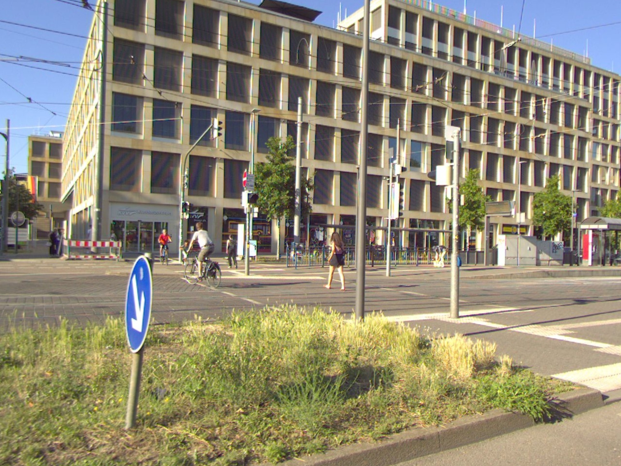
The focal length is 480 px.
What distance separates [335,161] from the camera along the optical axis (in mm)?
42809

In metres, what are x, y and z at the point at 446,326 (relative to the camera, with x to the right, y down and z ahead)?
(2.23, 1.48, 7.92)

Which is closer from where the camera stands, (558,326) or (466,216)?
(558,326)

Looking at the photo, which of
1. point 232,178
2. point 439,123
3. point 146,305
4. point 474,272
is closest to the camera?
point 439,123

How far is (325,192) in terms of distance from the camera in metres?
42.7

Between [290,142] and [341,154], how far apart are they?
37.1 feet

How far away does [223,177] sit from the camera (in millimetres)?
37994

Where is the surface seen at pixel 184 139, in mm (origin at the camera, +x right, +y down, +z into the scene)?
(-9559, -6787, 36134)

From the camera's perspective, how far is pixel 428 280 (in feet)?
58.0

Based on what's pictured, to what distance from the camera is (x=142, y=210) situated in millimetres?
34878

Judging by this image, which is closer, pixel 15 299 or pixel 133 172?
pixel 15 299

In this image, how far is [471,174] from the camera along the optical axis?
139 feet

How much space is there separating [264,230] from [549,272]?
23047 mm

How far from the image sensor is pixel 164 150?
117 ft

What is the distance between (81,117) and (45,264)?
31.4 metres

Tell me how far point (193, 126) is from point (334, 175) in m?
13.1

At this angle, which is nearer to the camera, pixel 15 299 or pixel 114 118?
pixel 15 299

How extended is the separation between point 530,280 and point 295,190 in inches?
664

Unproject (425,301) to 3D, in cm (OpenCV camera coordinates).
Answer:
(278, 158, 1164)

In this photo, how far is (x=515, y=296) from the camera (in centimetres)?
1319

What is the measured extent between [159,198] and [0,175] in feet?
40.0

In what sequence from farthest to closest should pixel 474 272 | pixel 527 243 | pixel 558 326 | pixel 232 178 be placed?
pixel 232 178, pixel 527 243, pixel 474 272, pixel 558 326

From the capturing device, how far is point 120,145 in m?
33.8
